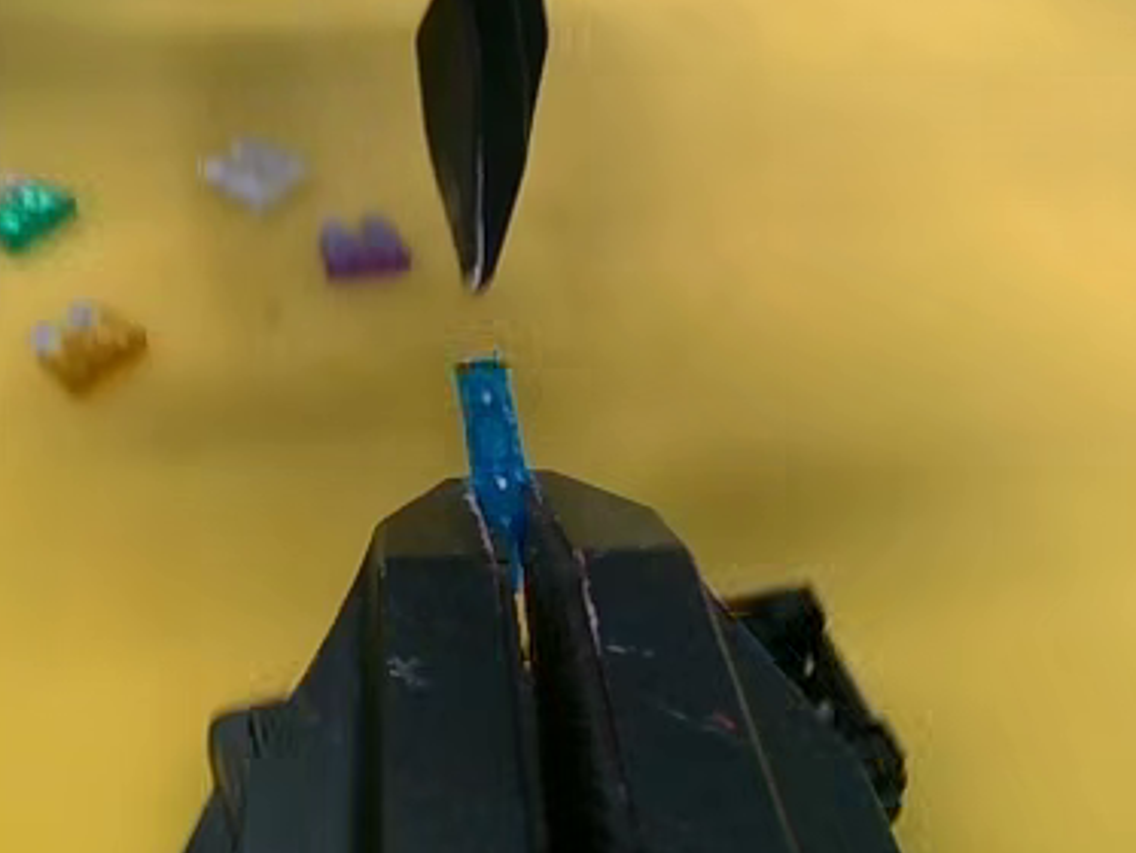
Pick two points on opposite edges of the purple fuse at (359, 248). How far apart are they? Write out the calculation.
True size ~ 1.8 cm
Edge pixels: (321, 251), (406, 245)
Apparent size = sqrt((406 - 321)**2 + (251 - 245)**2) = 85 px
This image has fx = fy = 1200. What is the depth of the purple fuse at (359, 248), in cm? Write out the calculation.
Distance = focal length * true size / apparent size = 1200 * 1.8 / 85 = 25.4 cm
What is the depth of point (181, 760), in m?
0.184
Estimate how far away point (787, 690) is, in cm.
7.0
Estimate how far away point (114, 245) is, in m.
0.254
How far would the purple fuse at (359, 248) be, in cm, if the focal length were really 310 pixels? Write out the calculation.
Distance = focal length * true size / apparent size = 310 * 1.8 / 85 = 6.6 cm
